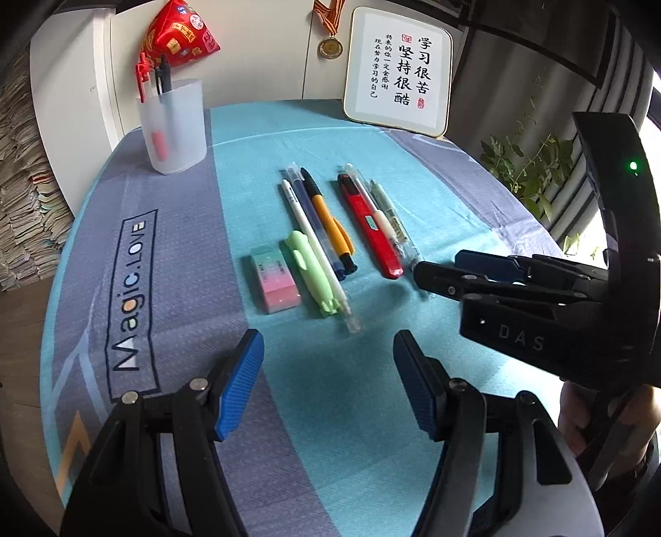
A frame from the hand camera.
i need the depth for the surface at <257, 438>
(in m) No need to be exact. About 0.10 m.
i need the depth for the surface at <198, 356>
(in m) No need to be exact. About 0.12 m.
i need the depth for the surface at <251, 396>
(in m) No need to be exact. About 0.12 m.
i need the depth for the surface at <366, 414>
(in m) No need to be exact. About 0.12 m.
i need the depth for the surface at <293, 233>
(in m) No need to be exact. About 0.17 m.
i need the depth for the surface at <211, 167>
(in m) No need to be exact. About 0.24 m.
